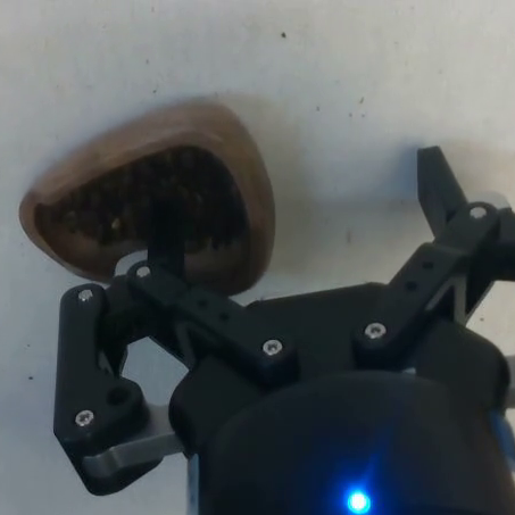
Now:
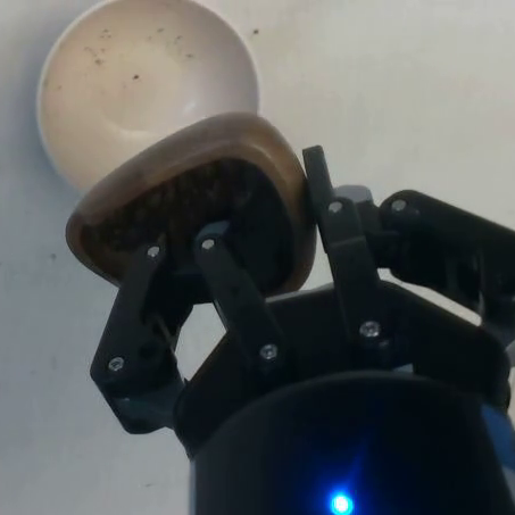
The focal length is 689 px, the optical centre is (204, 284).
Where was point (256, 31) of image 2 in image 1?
out of view
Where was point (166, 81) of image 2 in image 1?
out of view
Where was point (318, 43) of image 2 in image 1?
out of view
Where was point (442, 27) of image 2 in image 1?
out of view
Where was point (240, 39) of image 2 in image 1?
out of view
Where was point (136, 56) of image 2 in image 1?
out of view
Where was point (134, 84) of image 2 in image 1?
out of view
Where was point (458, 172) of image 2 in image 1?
out of view
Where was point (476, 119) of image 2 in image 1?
out of view
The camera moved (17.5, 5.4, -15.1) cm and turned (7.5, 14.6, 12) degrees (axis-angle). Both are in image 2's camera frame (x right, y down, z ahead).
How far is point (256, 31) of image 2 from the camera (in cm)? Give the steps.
Match in image 1: out of view, so can't triangulate
Depth ≈ 40.7 cm
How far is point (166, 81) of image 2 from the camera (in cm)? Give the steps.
Match in image 1: out of view, so can't triangulate
Depth ≈ 40.9 cm
